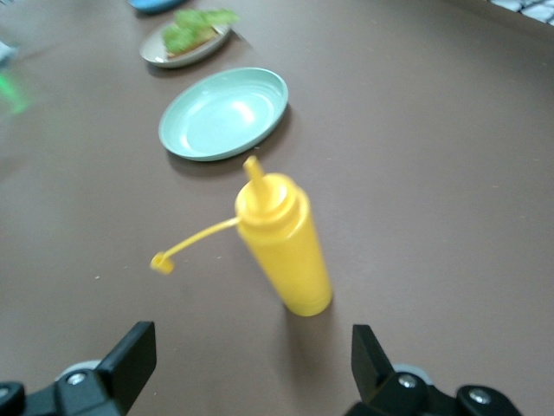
### In a straight line, how far is the mint-green plate @ (x=229, y=110) from the fingertips? Reply in plain English.
Distance from the claw tips to the mint-green plate @ (x=229, y=110) is estimated at 420 mm.

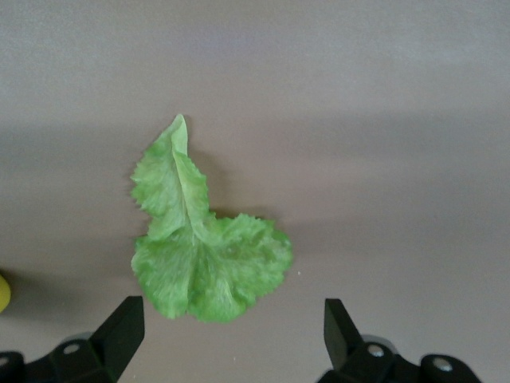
### In a straight line, how far is the green lettuce leaf @ (x=201, y=265) from the fingertips? Reply in plain English.
Distance from the claw tips to the green lettuce leaf @ (x=201, y=265) is estimated at 87 mm.

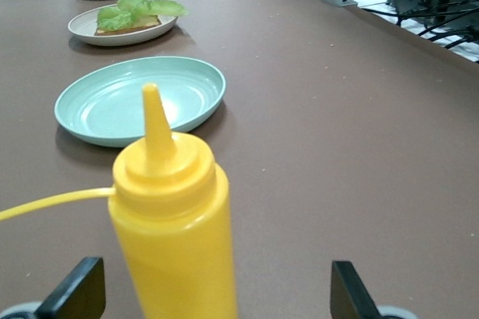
### In a straight line, how far is the yellow squeeze bottle @ (x=170, y=200) from the fingertips? Reply in plain English.
Distance from the claw tips to the yellow squeeze bottle @ (x=170, y=200) is estimated at 49 mm.

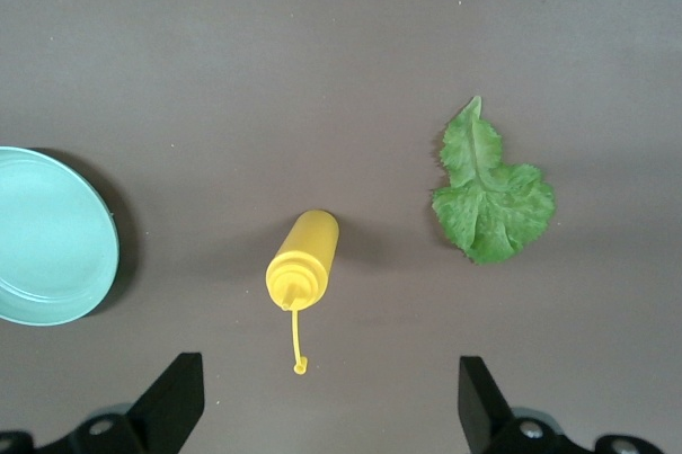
### In a straight line, how far is the mint-green plate @ (x=59, y=236) from the fingertips? Reply in plain English.
Distance from the claw tips to the mint-green plate @ (x=59, y=236) is estimated at 448 mm.

